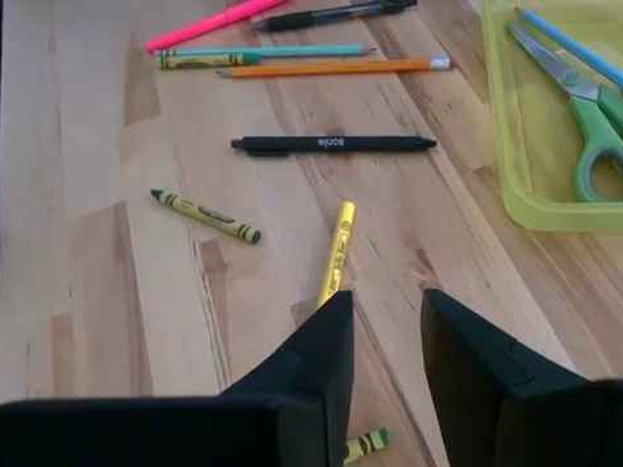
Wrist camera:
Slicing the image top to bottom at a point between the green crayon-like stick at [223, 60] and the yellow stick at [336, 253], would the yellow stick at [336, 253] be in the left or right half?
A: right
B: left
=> A
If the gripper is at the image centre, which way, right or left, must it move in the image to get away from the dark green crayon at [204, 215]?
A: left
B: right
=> B
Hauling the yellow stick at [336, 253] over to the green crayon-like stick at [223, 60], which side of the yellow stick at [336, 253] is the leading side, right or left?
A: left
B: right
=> A
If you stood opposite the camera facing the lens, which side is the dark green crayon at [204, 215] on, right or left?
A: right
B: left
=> A
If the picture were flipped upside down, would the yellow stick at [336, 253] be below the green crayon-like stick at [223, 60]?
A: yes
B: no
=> B
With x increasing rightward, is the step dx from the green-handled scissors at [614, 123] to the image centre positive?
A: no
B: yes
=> A
